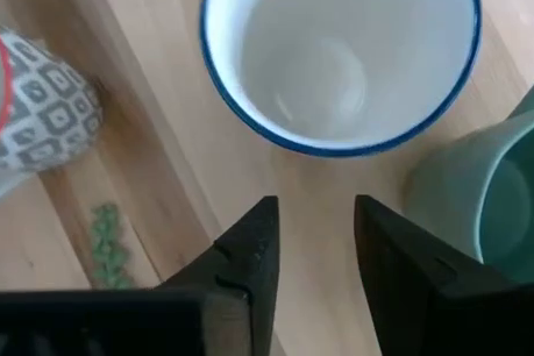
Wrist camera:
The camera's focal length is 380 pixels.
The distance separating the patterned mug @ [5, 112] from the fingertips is 6 inches.
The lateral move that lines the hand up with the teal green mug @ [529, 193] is 5 inches to the right.
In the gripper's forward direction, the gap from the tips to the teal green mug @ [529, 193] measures 4 inches.
